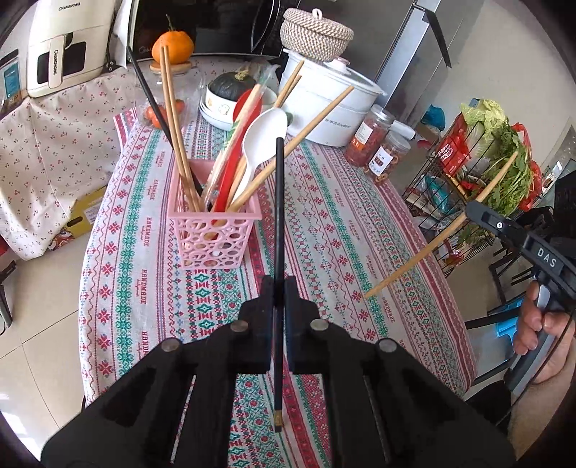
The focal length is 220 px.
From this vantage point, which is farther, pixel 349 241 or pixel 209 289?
pixel 349 241

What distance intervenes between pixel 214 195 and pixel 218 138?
0.226m

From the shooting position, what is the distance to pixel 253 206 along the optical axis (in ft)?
0.599

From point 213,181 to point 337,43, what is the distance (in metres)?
0.423

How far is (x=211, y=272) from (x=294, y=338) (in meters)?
0.185

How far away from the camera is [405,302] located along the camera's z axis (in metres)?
0.286

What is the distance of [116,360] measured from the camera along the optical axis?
0.469 ft

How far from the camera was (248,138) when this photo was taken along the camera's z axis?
0.180 meters

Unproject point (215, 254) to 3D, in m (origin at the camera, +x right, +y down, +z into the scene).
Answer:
(-0.065, 0.028, 0.221)

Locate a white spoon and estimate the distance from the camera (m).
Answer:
[261, 135], 0.182 m

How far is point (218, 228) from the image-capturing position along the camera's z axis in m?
0.183

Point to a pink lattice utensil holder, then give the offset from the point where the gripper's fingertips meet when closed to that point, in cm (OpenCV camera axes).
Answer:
(212, 230), offset (-5.5, -3.1, 5.3)

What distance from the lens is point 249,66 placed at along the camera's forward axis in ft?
1.791

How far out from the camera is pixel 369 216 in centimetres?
38.4

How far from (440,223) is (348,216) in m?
0.343

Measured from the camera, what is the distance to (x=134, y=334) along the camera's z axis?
16.7cm

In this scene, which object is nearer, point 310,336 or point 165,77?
point 310,336

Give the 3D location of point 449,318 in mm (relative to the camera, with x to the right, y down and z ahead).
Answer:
(308, 165, 282)

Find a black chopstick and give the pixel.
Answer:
(278, 216)

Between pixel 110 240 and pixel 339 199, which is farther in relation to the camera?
pixel 339 199
